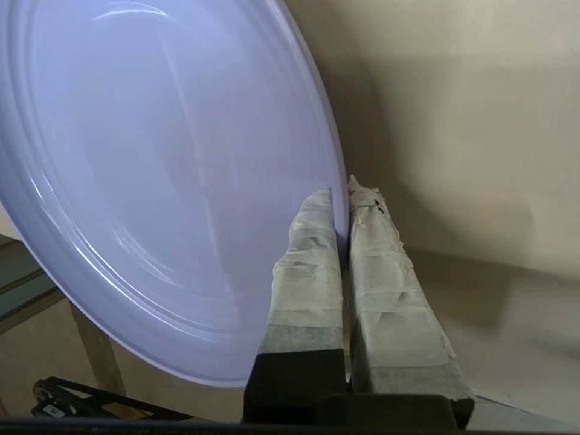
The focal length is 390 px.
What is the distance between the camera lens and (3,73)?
21.4 cm

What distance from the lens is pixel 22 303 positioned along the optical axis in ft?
6.010

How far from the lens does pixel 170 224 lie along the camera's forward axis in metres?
0.215

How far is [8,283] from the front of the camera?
1847 mm
